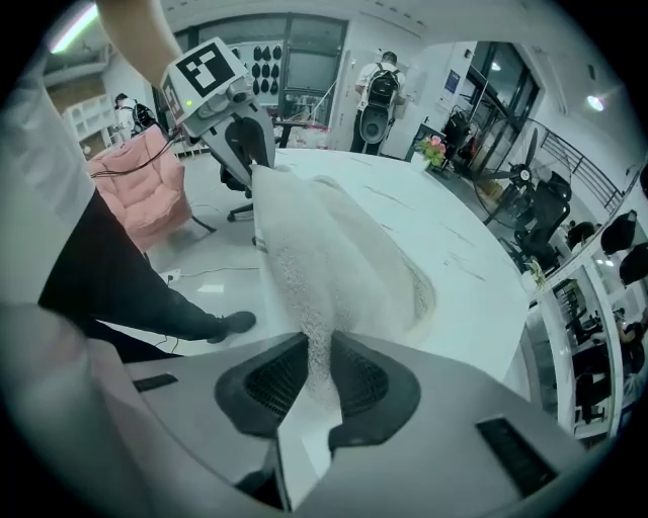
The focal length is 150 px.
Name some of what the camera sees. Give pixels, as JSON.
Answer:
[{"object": "towel", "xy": [334, 264]}]

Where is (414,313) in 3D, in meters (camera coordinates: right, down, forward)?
(0.103, 0.063, 0.151)

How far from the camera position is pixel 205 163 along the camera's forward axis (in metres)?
1.824

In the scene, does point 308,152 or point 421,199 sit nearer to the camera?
point 421,199

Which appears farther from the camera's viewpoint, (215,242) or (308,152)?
(215,242)

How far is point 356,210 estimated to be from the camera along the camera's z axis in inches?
9.40

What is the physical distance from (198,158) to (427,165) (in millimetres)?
3244

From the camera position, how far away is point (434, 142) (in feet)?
1.375

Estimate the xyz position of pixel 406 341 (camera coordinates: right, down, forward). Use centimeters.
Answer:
(8.8, 9.0, 13.8)

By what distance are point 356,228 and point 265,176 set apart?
0.150m

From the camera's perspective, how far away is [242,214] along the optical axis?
124.3 cm

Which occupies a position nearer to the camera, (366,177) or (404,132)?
(366,177)

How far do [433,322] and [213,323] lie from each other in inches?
31.39

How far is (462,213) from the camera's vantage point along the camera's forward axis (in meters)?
0.378

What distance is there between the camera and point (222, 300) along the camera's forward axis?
0.799m

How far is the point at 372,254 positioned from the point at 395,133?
2.854 m

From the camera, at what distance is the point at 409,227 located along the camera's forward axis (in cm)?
26.6

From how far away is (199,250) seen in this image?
96.2 centimetres
